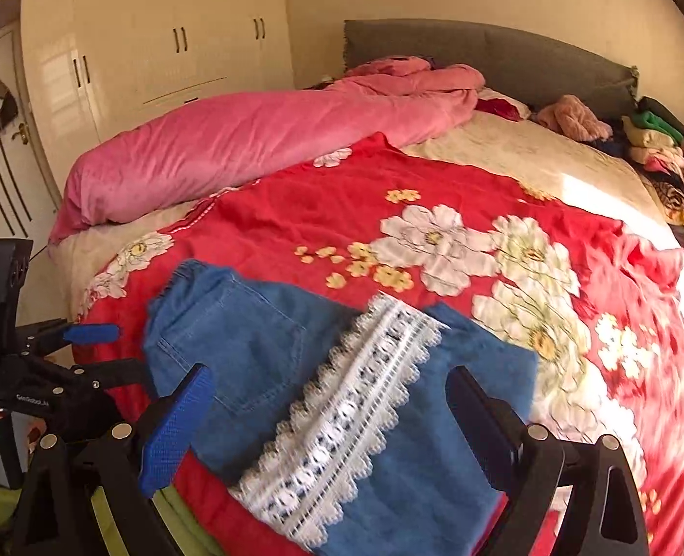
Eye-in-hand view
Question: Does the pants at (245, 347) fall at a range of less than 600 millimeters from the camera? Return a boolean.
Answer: true

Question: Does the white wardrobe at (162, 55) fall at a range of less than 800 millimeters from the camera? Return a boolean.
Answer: false

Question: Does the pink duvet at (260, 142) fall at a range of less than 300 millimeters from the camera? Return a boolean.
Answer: false

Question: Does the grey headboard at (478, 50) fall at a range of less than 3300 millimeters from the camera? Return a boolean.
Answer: true

